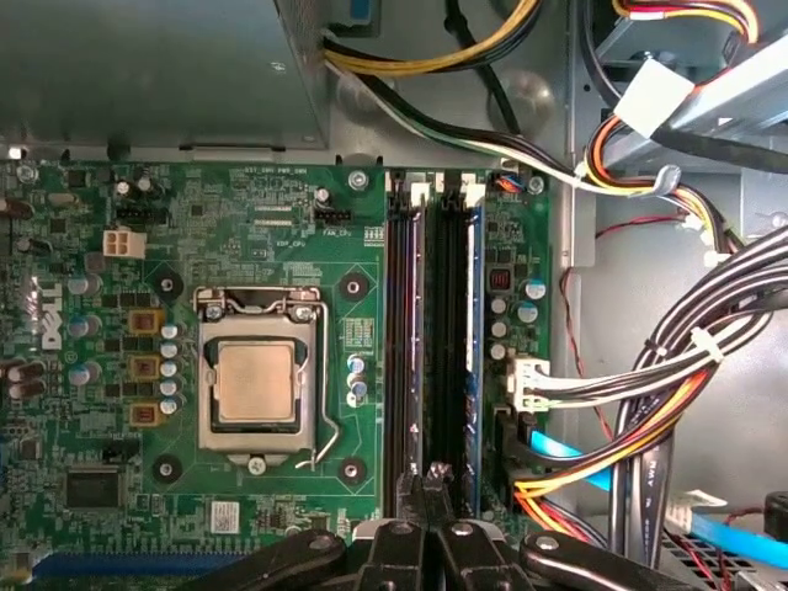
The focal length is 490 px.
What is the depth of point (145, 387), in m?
0.20
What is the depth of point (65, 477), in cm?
19.7
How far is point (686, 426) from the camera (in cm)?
23.0
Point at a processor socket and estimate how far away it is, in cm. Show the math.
Pixel: (256, 383)
Endpoints: (259, 288), (259, 454)
Apparent size = 454 - 288 = 166 px
Physical size ≈ 6.7 cm
Distance from the camera = focal length × physical size / apparent size = 490 × 6.7 / 166 = 19.8 cm
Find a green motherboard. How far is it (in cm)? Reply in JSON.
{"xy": [124, 309], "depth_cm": 19.7}
